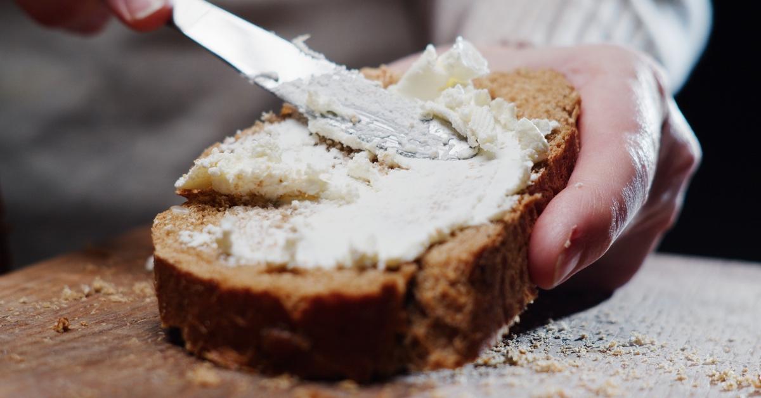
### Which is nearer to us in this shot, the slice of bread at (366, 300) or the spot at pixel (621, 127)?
The slice of bread at (366, 300).

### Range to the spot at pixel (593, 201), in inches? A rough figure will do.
About 13 in.

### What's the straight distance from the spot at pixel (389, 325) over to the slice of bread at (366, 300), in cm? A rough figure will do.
About 1 cm.

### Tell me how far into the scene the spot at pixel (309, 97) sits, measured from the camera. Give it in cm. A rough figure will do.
About 35 cm.

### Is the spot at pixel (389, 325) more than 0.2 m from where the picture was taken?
Yes.

